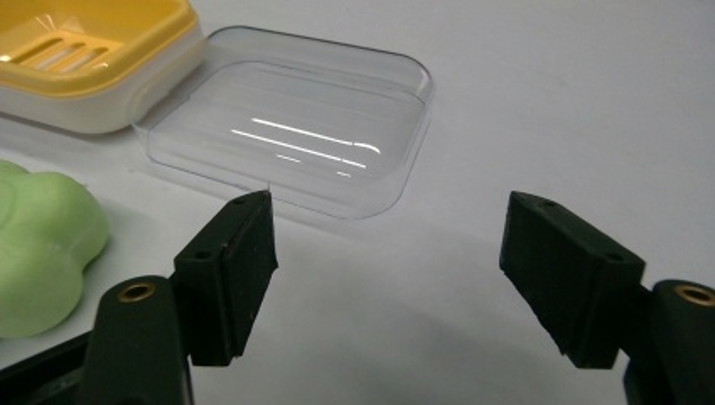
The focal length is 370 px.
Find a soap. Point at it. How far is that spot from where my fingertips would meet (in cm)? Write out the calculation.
Where the fingertips would meet: pixel (385, 223), depth ≈ 11.2 cm
Soap: pixel (43, 248), depth ≈ 10.8 cm
Forward = object depth - fingertip depth = 10.8 - 11.2 = -0.4 cm
Right of the fingertips ≈ -10.2 cm
Down from the fingertips ≈ 0.7 cm
Distance = sqrt(forward^2 + right^2 + down^2) = sqrt((-0.4)^2 + (-10.2)^2 + 0.7^2) = 10.2 cm
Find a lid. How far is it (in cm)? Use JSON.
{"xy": [295, 127], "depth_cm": 18.6}
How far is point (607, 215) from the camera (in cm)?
15.2
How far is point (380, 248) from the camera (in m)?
0.14
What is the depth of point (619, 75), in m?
0.22
